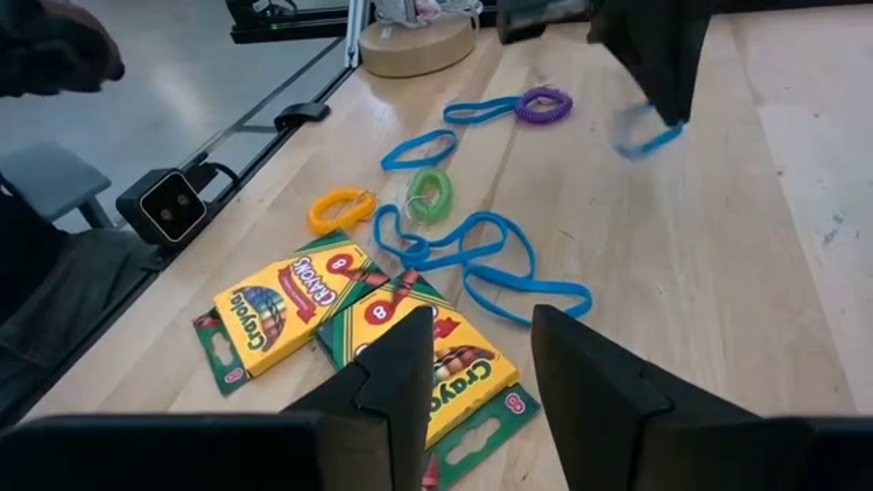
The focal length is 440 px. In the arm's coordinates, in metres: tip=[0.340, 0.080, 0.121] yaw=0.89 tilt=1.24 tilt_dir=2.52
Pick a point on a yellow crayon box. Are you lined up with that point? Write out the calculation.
Yellow crayon box: pixel (474, 373)
Spot straight below the gripper: below the image
Offset right in the image ≈ -0.011 m
Offset up in the image ≈ 0.058 m
Image right, in the arm's axes = (cos(yaw), sin(yaw)) = (cos(0.89), sin(0.89)) = (0.629, 0.777)
Image up, in the arm's axes = (-sin(yaw), cos(yaw)) = (-0.777, 0.629)
Move = offset right * image right + offset up * image up = -0.011 * (0.629, 0.777) + 0.058 * (-0.777, 0.629) = (-0.052, 0.028) m
Target = tip + move = (0.340, 0.080) + (-0.052, 0.028) = (0.288, 0.108) m
Distance to move = sqrt((-0.052)^2 + 0.028^2) = 0.059 m
Lined up (within 0.02 m)? 0.059 >= 0.02, so no
